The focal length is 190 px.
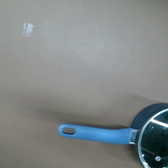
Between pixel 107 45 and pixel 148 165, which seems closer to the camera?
pixel 148 165

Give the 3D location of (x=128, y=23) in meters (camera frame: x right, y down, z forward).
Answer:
(0.107, -0.145, 0.486)

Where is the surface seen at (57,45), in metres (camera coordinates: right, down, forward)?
(-0.066, -0.095, 0.485)

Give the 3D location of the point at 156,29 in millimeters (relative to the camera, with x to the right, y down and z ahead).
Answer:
(173, -131, 489)

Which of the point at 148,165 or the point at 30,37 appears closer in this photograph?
the point at 148,165

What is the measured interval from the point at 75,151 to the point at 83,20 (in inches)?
13.19

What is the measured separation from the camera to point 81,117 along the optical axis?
500mm

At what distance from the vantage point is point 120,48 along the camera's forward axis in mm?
490

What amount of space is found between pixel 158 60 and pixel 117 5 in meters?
0.165

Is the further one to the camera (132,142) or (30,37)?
(30,37)

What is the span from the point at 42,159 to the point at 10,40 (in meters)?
0.322

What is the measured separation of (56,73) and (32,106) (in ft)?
0.349

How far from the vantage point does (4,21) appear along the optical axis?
47.7 centimetres

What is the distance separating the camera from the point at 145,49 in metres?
0.491

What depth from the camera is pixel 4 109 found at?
1.614 feet

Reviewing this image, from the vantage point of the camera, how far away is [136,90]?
0.498m

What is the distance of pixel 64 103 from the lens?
19.52 inches

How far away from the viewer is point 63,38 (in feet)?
1.589

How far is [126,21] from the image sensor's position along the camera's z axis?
1.593 feet

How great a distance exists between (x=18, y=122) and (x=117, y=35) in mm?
334

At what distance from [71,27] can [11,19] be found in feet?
0.488
